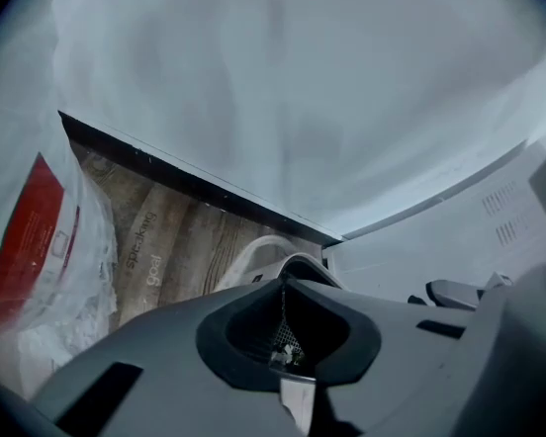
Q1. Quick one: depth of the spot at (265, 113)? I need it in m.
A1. It's roughly 0.174 m from the lens.

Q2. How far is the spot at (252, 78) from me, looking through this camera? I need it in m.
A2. The spot at (252, 78) sits about 0.134 m away.

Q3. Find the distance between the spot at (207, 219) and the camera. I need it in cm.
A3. The spot at (207, 219) sits about 34.2 cm away.

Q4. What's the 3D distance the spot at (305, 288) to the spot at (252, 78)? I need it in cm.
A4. Roughly 21.9 cm in a straight line.

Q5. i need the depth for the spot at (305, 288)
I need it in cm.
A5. Approximately 8.9 cm.

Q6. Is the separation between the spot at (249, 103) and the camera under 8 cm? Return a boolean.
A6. False

